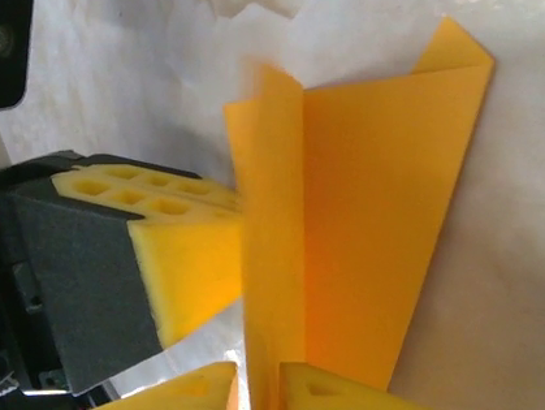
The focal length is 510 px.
<question>the surface at <349, 255> or the surface at <466, 165> nearer to camera
A. the surface at <349, 255>
B. the surface at <466, 165></question>
<answer>B</answer>
<question>Estimate the real-world distance between the surface at <466, 165> and the surface at <349, 255>.
A. 38 millimeters
B. 64 millimeters</question>
<answer>A</answer>
<question>What is the distance between the camera and the surface at <540, 336>?
A. 90 millimeters
B. 62 millimeters
C. 43 millimeters</question>
<answer>A</answer>
<question>What is the direct line distance between the surface at <18, 125> and the surface at <360, 234>?
A. 42 millimeters
B. 89 millimeters
C. 405 millimeters
D. 190 millimeters</question>
<answer>C</answer>
<question>What's the depth of the surface at <303, 152> in this frame?
A. 218 millimeters
B. 377 millimeters
C. 127 millimeters</question>
<answer>C</answer>
